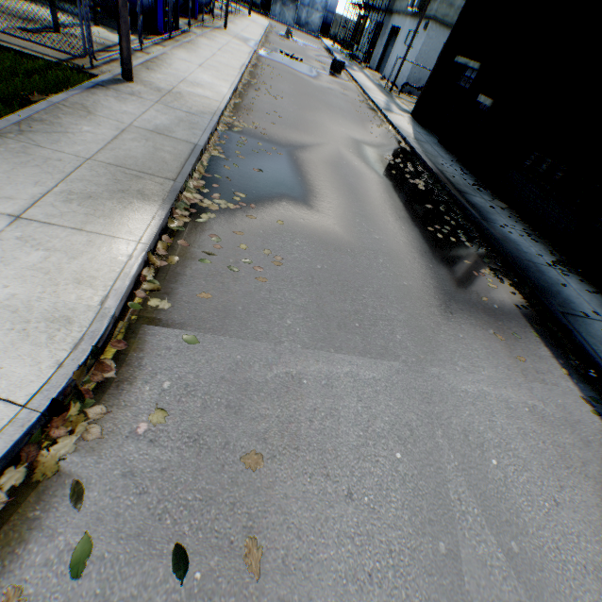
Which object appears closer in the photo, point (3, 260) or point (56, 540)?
point (56, 540)

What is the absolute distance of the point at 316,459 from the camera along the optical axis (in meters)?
2.93

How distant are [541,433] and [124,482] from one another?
490 cm

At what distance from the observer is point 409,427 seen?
3.48 meters

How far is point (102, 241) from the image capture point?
3.80 m

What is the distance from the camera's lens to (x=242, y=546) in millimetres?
2314

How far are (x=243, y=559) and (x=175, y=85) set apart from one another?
1130cm

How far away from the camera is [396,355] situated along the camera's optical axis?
4.24 meters

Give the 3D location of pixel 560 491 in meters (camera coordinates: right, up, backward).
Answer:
(3.02, -2.21, -3.51)

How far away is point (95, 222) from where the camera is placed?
13.1 feet

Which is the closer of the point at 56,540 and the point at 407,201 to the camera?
the point at 56,540

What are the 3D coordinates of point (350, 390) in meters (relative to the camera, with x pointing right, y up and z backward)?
(0.59, -1.06, -3.61)

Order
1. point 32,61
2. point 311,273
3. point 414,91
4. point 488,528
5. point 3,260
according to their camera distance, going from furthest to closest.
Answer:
point 414,91 > point 32,61 > point 311,273 > point 3,260 > point 488,528

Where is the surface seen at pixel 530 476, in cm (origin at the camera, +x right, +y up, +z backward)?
(268, -205, -352)

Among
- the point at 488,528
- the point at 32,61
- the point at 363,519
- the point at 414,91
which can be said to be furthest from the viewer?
the point at 414,91

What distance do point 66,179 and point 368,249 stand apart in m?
5.12

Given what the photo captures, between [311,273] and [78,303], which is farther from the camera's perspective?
[311,273]

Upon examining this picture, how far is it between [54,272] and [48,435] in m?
1.75

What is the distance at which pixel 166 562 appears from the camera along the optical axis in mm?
2133

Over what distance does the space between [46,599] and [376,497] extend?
2.48 metres

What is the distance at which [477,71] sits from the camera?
44.3ft

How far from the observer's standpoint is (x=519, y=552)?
2894 mm

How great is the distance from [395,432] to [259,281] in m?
2.65
